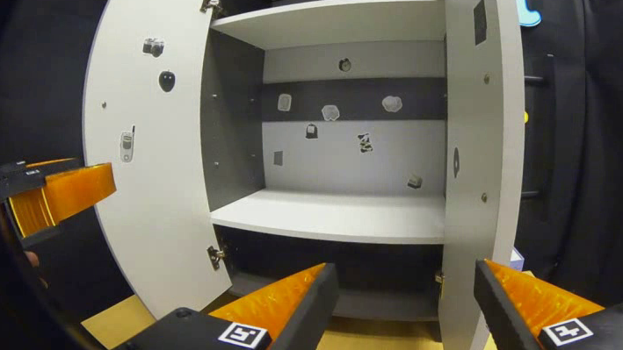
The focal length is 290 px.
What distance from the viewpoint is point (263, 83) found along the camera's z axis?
739mm

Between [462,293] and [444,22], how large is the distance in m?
0.534

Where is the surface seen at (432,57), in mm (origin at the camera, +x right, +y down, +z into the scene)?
(273, -317, 564)

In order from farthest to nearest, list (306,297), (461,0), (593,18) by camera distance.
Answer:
(593,18) → (461,0) → (306,297)

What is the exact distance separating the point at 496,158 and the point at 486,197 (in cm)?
4.0

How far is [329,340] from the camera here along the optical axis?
0.532 m

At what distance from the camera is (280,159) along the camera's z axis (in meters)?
0.771

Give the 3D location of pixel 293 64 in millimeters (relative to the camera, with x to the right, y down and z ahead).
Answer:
(-64, -323, 695)

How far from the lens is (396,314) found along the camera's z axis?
474mm

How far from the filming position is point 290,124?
0.735 meters

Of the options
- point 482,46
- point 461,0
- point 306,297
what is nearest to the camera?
point 306,297

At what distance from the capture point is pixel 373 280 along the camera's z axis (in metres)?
0.600

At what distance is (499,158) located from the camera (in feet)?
0.457

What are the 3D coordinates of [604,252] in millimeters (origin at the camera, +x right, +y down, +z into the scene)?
(909, 356, 519)

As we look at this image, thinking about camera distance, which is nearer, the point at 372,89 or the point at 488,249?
the point at 488,249

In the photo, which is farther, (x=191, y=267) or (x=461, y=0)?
(x=191, y=267)

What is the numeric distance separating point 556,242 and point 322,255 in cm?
82.9

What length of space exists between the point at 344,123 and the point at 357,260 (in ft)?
1.296

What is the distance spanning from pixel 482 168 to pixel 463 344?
209mm

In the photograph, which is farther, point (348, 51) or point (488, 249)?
point (348, 51)

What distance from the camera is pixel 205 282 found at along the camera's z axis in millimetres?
528

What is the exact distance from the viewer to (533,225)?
0.727 metres

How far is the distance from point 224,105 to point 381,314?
0.593m
